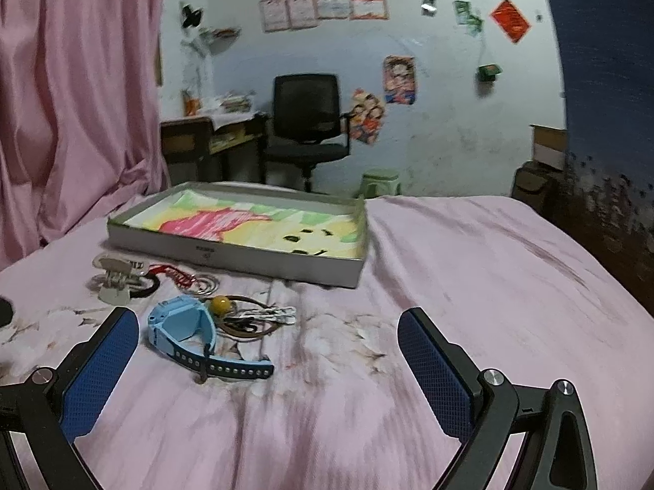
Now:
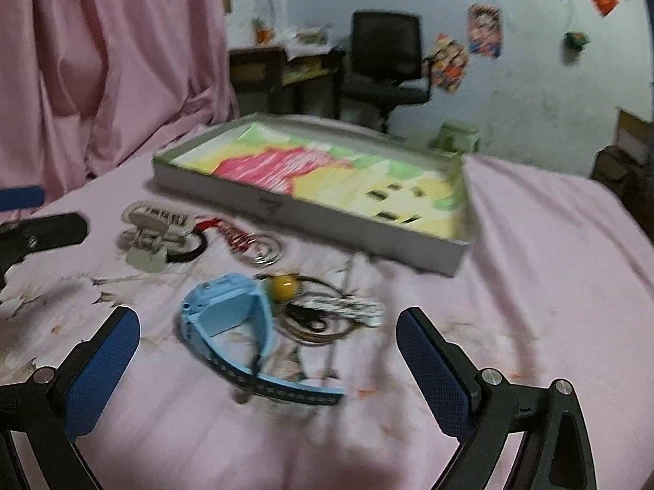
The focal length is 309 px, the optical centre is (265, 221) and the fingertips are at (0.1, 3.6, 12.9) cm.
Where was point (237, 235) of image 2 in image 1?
[182, 276]
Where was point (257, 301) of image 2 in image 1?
[202, 314]
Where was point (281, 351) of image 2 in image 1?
[224, 347]
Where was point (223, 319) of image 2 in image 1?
[179, 329]
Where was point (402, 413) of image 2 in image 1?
[317, 370]
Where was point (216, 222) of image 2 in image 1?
[164, 268]
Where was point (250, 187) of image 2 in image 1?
[190, 238]
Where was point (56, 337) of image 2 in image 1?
[51, 350]
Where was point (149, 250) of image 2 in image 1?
[116, 288]
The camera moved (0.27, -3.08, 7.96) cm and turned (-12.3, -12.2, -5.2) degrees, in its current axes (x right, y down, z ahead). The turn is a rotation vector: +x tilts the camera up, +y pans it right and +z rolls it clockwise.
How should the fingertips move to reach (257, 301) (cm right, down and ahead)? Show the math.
In image 1: (202, 314)
Lens distortion: small
Without the rotation = (202, 314) rotated by (12.3, 12.2, 5.2) degrees = (265, 241)
Parallax in y = 241 - 301 = -60 px
Pixels from centre = 241 - 221 = 20 px
Depth = (focal length * move down - pixels from centre * move ahead) / parallax = (309 * (-3.08) - 20 * 7.96) / (-60) = (-951.72 - 159.2) / (-60) = -1110.92 / (-60) = 18.5 cm
Right of the camera = (x - centre x) * depth / focal length = (257 - 265) * 18.5 / 309 = -0.5 cm
Down from the camera = (y - centre y) * depth / focal length = (301 - 221) * 18.5 / 309 = 4.8 cm
Offset = (right, down, depth) - fingertips = (-0.5, 4.8, 18.5) - (0.1, 3.6, 12.9) = (-0.6, 1.2, 5.6) cm
Between the fingers? no
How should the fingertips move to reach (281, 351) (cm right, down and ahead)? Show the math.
In image 1: (224, 347)
Lens distortion: small
Without the rotation = (224, 347) rotated by (12.3, 12.2, 5.2) degrees = (283, 273)
Parallax in y = 273 - 351 = -78 px
Pixels from centre = 273 - 221 = 52 px
Depth = (focal length * move down - pixels from centre * move ahead) / parallax = (309 * (-3.08) - 52 * 7.96) / (-78) = (-951.72 - 413.92) / (-78) = -1365.64 / (-78) = 17.5 cm
Right of the camera: about 1.0 cm
Down from the camera: about 7.9 cm
Offset = (right, down, depth) - fingertips = (1.0, 7.9, 17.5) - (0.1, 3.6, 12.9) = (0.9, 4.3, 4.6) cm
Between the fingers? no
